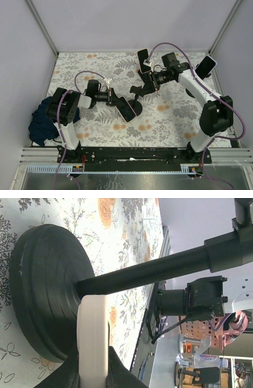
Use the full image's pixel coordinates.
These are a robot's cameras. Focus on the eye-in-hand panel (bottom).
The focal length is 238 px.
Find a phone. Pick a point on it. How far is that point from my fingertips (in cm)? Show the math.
Where the fingertips would meet: at (94, 349), depth ≈ 14.9 cm
Phone: at (92, 328), depth ≈ 9.9 cm
Forward = object depth − fingertip depth = 9.9 − 14.9 = -5.0 cm
Right of the fingertips ≈ 0.0 cm
Down from the fingertips ≈ -1.5 cm
Total distance = √(forward² + right² + down²) = √((-5.0)² + 0.0² + (-1.5)²) = 5.2 cm
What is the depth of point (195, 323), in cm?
100.5
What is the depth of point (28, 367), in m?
0.18
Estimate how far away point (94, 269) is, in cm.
28.2
